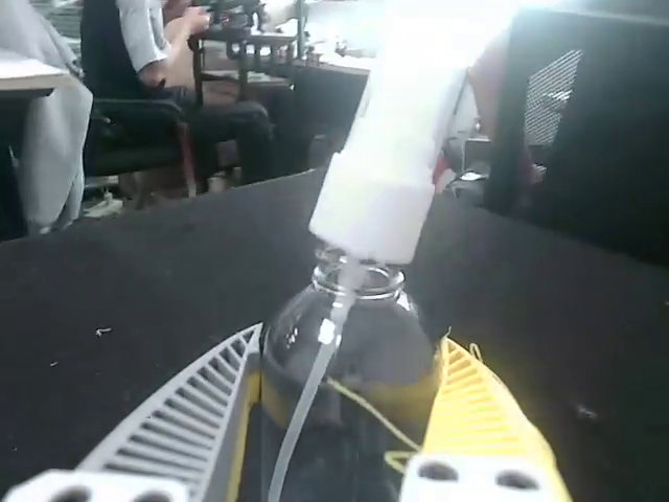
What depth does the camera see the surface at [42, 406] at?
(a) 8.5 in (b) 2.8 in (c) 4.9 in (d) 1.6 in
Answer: a
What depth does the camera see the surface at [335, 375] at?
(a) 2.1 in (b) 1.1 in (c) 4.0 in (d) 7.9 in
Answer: c
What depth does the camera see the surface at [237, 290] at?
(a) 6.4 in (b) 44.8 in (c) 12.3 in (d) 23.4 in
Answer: c
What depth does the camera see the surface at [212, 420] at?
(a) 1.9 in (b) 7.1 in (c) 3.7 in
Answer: c
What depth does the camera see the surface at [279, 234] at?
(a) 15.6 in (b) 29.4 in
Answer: a
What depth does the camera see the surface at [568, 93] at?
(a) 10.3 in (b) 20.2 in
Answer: b
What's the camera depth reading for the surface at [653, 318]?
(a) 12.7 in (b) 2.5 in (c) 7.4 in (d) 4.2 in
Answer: a
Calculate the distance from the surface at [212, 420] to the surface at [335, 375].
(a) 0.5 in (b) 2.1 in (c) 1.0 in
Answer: c
